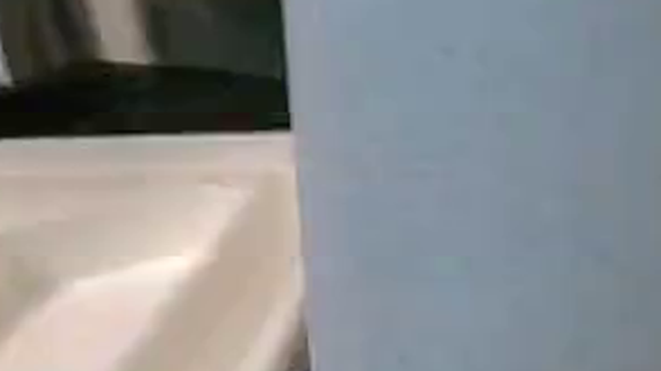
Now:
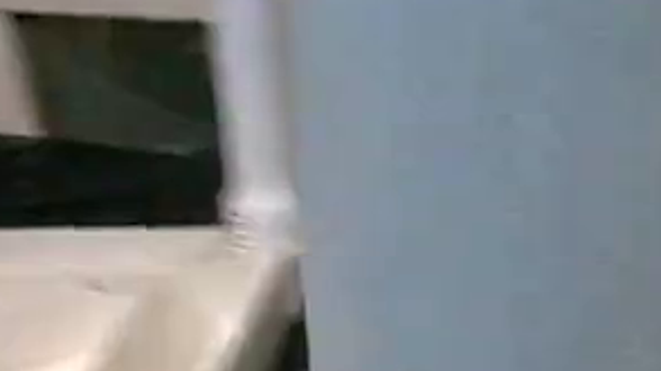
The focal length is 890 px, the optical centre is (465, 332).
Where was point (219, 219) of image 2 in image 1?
hidden
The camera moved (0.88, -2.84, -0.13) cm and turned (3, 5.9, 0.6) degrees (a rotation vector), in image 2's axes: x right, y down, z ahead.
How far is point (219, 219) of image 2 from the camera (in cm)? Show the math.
Match in image 1: hidden, so can't triangulate
Depth ≈ 56.7 cm
